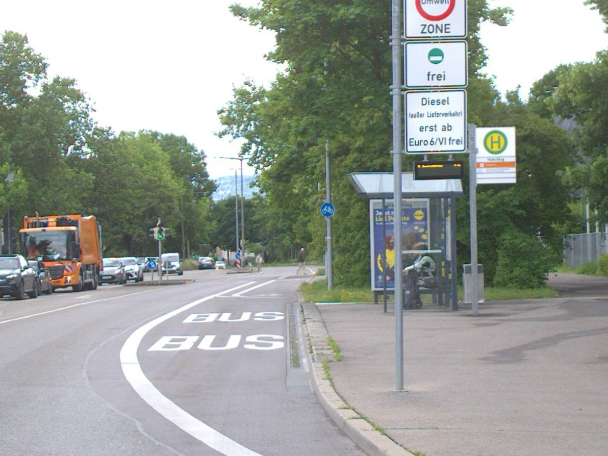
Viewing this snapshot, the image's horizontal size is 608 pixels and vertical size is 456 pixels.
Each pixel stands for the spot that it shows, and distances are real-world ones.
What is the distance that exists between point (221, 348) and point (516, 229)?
2204 centimetres

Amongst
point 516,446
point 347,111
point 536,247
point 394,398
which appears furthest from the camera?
point 536,247

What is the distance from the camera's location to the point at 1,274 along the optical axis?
55.9 m

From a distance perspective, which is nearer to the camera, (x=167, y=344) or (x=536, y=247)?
(x=167, y=344)

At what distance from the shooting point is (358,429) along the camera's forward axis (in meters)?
13.6

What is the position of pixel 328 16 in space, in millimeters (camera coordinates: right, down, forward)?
(578, -5018, 41849)

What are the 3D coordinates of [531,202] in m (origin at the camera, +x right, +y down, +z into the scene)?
(5.98, -0.68, 46.32)

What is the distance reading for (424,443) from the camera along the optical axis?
12.2 meters

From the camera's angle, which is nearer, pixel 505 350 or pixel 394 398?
pixel 394 398

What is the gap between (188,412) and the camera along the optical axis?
16.0m

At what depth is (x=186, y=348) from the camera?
25607 millimetres

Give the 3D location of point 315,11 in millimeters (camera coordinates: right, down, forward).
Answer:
(258, -4947, 40419)

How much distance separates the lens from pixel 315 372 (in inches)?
840

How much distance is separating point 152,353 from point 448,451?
42.4ft

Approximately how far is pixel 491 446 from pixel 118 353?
12.7m

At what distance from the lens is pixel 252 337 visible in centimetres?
2809

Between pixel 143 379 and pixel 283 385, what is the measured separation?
1801mm

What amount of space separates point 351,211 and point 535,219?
526cm

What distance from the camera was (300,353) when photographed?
24.4 metres

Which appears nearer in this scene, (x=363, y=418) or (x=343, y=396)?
(x=363, y=418)

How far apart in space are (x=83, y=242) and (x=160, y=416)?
58.9 m

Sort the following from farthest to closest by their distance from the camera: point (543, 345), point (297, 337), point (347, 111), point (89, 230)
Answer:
point (89, 230) → point (347, 111) → point (297, 337) → point (543, 345)

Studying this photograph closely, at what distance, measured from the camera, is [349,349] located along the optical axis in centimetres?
2249
